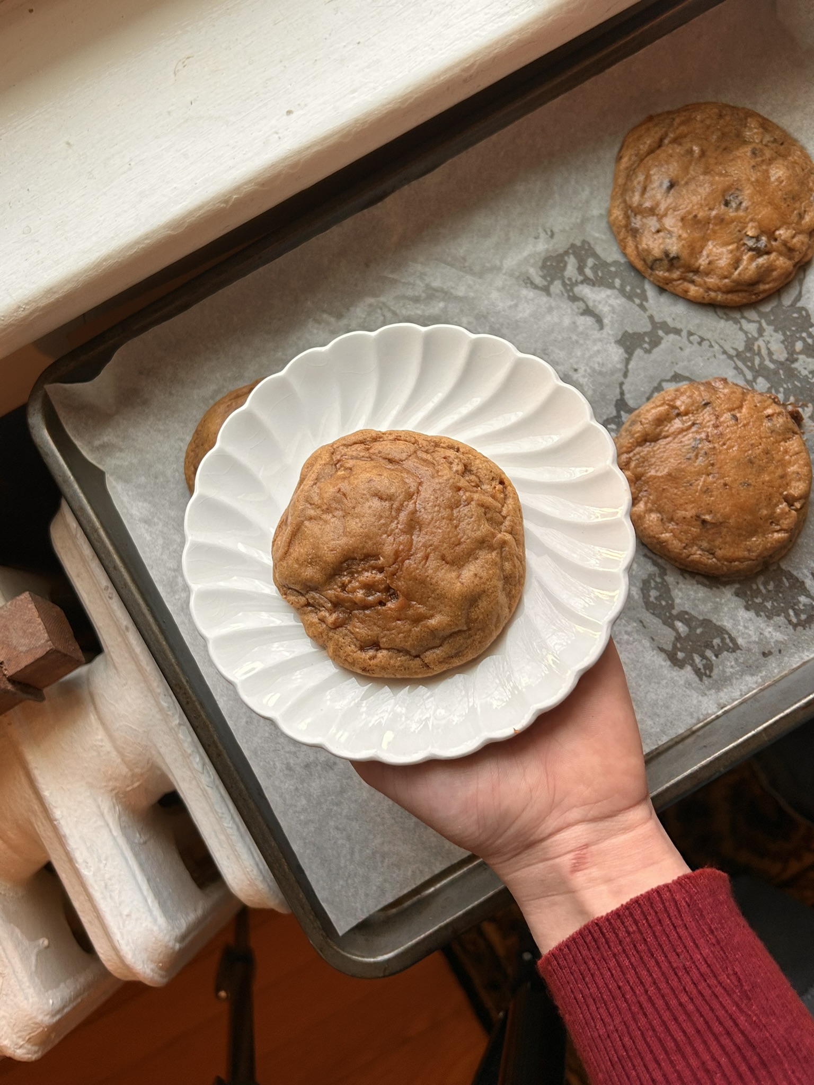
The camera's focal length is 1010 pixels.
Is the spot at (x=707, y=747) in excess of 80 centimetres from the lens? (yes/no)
no
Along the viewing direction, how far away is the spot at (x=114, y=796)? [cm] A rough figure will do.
48
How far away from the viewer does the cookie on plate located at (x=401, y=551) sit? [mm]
353
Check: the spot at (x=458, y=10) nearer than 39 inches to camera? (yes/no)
yes
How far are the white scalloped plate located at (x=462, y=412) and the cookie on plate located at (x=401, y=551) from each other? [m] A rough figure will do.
0.07
